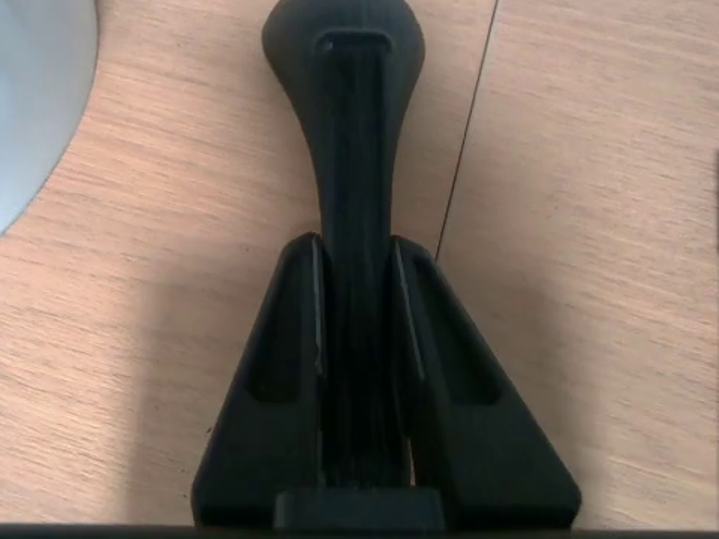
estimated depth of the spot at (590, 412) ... 0.139 m
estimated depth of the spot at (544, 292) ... 0.150 m
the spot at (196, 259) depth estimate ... 0.138 m
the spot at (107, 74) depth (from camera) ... 0.145 m
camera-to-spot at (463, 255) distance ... 0.150 m
